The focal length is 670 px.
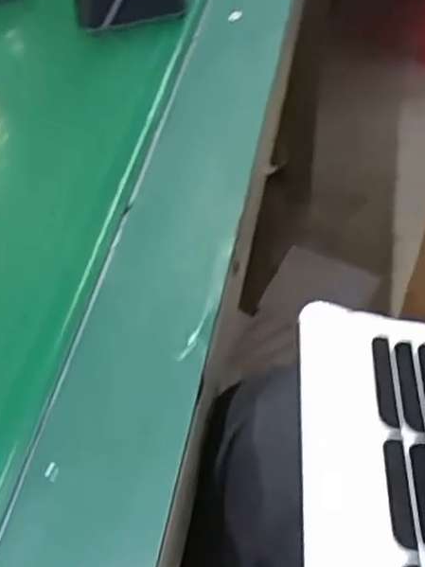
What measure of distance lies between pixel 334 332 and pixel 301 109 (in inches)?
48.24

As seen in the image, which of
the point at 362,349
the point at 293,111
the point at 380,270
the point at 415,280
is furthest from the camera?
the point at 293,111

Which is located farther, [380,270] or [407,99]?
[407,99]

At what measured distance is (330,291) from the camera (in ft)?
3.911

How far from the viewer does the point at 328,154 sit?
1449 millimetres

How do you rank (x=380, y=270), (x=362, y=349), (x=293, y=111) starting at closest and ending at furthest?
(x=362, y=349), (x=380, y=270), (x=293, y=111)

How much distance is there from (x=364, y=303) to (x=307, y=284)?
0.363 feet

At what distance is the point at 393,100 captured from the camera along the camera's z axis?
55.23 inches

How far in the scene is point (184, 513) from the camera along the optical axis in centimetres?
24.6

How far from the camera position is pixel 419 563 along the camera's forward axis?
0.200 meters

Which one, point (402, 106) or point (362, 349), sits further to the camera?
point (402, 106)

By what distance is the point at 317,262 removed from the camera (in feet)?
3.887

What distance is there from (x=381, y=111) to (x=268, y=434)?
1.283m

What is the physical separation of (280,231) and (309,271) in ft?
0.329

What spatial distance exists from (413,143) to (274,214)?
0.436 m

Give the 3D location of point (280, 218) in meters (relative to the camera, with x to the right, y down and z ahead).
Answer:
(0.123, -0.118, 1.216)

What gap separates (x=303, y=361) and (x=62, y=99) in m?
0.336

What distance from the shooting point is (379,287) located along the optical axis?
1187 millimetres

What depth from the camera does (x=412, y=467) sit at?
0.723 ft

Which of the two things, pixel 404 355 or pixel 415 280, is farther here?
pixel 415 280

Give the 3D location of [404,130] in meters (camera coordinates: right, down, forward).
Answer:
(0.406, -0.324, 1.437)

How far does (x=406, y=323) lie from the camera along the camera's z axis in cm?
25.5

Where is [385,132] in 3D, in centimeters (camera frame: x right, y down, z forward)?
(36.6, -31.8, 143.5)
